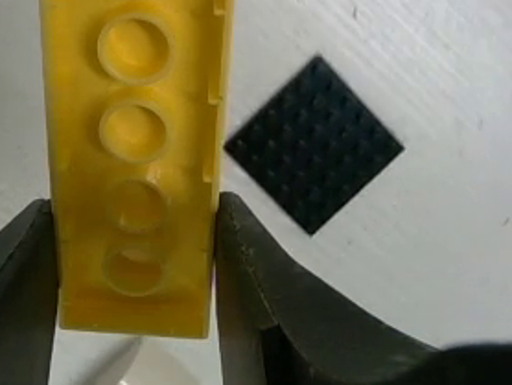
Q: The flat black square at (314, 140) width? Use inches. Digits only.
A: 1.9
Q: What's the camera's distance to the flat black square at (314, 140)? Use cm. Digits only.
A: 26.5
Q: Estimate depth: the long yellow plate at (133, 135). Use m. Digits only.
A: 0.129
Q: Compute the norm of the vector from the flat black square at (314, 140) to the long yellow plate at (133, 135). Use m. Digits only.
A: 0.148
